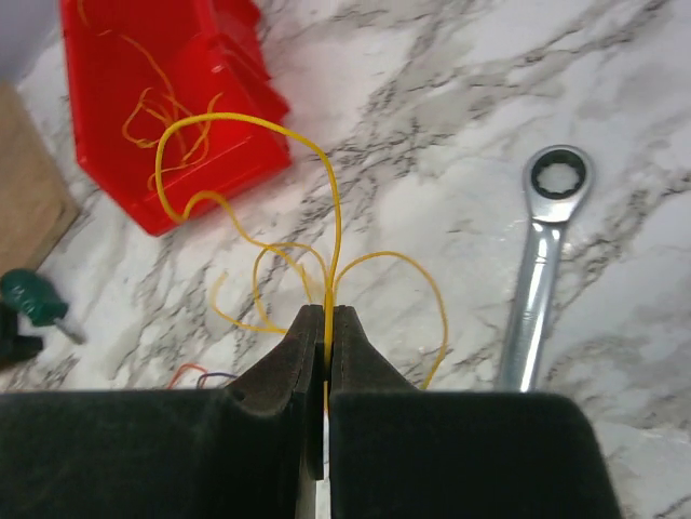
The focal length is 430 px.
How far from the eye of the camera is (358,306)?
0.840ft

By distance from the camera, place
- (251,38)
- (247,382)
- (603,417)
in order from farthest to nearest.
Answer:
(251,38), (603,417), (247,382)

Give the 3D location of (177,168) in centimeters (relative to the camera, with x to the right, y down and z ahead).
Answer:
(-12.6, -6.9, 31.2)

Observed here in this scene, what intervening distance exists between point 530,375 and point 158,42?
366 mm

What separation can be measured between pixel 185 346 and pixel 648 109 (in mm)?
317

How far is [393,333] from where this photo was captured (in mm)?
245

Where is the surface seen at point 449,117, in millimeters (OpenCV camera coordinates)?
(60, -86, 251)

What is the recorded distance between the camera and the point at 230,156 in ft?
0.85

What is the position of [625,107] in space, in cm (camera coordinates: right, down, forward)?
(14.1, -7.8, 21.3)

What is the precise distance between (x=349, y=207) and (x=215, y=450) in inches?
9.45

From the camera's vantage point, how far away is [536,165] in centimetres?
21.9

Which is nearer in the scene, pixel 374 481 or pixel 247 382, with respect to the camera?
pixel 374 481

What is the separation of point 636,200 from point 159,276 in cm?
31.5

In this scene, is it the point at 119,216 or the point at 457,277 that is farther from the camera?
the point at 119,216

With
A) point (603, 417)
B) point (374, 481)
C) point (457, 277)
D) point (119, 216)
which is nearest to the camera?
point (374, 481)

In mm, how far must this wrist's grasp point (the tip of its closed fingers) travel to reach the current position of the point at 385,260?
110

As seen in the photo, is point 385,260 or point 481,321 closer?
point 481,321

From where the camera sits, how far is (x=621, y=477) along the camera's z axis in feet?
0.63

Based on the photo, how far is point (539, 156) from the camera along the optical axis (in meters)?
0.22

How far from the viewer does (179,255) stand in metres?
0.32

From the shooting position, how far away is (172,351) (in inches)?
12.22

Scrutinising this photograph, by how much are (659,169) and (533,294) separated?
0.277ft

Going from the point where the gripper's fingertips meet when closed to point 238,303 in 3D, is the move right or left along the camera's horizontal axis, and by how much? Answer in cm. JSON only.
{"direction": "left", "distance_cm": 7.0}

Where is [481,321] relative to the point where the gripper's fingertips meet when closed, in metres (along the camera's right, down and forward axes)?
(0.077, 0.012, 0.077)

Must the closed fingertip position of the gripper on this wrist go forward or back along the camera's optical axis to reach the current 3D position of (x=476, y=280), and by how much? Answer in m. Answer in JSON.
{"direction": "forward", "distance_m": 0.081}

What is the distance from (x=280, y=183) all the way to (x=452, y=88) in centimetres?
12.8

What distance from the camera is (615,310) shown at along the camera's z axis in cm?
20.2
